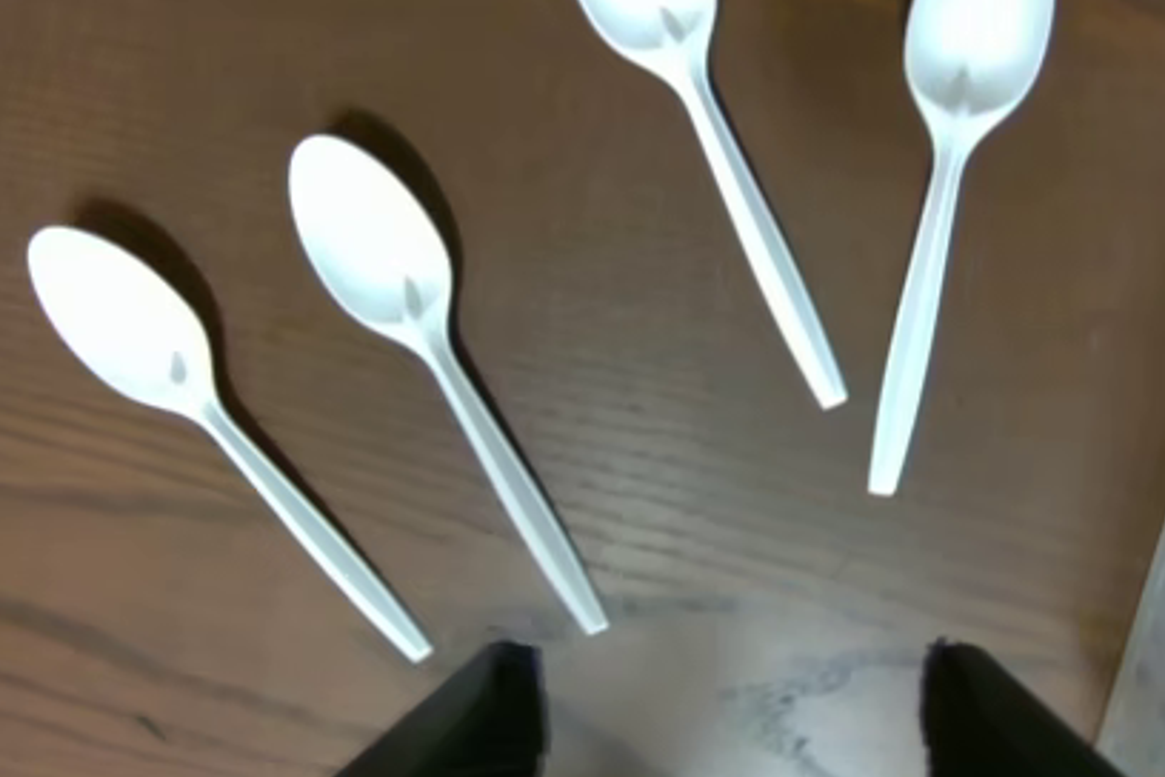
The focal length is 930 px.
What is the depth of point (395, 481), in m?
0.288
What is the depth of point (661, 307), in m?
0.274
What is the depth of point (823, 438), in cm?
27.8
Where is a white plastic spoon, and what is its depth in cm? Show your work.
Pixel: (127, 324)
Edges: (37, 234), (370, 567)
Size in pixels = sqrt((370 - 37)**2 + (567 - 234)**2) = 471 px
Real size ~ 13.7 cm
Depth = focal length * real size / size in pixels = 930 * 13.7 / 471 = 27.1 cm
